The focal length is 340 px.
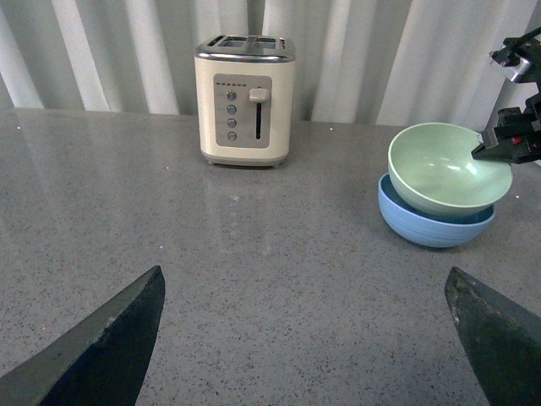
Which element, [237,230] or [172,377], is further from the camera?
[237,230]

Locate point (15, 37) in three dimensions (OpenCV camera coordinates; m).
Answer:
(-0.547, -0.366, 0.719)

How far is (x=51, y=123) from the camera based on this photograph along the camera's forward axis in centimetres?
75.3

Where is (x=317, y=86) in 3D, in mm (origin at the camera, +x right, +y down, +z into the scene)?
(107, -275, 764)

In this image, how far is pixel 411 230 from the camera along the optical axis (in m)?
0.378

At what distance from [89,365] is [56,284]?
32.6cm

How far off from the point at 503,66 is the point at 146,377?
46.3 centimetres

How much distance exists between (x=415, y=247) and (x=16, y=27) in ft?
2.918

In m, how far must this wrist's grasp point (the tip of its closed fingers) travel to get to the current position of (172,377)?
0.205

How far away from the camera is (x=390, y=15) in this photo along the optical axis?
0.680 metres

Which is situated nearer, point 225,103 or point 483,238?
point 483,238

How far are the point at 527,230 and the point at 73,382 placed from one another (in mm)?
535

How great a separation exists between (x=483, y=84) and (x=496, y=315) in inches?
32.40

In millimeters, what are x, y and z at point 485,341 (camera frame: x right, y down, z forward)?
(54, 33, 84)

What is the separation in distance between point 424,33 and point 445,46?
0.201ft

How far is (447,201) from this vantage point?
0.433 meters

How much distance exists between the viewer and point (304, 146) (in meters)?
0.675

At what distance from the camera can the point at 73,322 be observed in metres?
0.295

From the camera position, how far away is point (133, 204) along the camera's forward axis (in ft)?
1.536

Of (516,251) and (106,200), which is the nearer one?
(516,251)

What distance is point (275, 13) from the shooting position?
680 millimetres

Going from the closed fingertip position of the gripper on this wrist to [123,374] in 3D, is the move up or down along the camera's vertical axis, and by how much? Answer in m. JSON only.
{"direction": "down", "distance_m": 0.017}

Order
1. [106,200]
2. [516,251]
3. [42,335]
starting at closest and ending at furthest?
[42,335]
[516,251]
[106,200]

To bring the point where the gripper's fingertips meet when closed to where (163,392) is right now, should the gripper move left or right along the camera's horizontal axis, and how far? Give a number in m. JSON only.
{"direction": "left", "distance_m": 0.087}

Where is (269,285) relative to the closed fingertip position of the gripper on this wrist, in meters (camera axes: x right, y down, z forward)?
(-0.010, 0.057, 0.241)

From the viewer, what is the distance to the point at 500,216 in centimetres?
46.9

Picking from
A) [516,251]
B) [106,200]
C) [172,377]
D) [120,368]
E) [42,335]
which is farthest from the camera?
[106,200]
